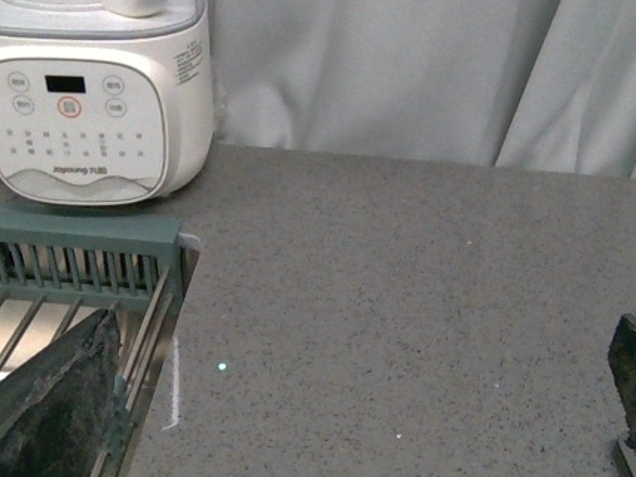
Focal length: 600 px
Input: What depth would a depth sensor at the camera report for the white blender located at [89, 80]? Roughly is fine.
Output: 453 millimeters.
Input: So how far away from us is the surface at [468, 381] in this picture? Roughly is fine.
Output: 416 millimeters.
Input: Between the rack located at [75, 253] and the white blender located at [89, 80], how far is it? Roughly is fine.
Output: 163 millimeters.
Input: Where along the depth axis is the rack located at [75, 253], counting from the camera? Roughly is fine.
Output: 532 millimeters.
Input: In this picture, how far from the camera is the surface at [155, 199]? Roughly is fine.
Output: 569 millimeters.
Input: how far between the surface at [497, 401] and the surface at [431, 58]
Roughly is fine.
Output: 357 millimeters.
Input: Would the surface at [497, 401] be farther from the viewpoint than the surface at [431, 58]? Reply YES or NO.
Output: NO.
Input: When you look at this photo, can you tell me which of the two, the surface at [312, 455] or the surface at [476, 60], is positioned farther away from the camera that took it?
Output: The surface at [476, 60].
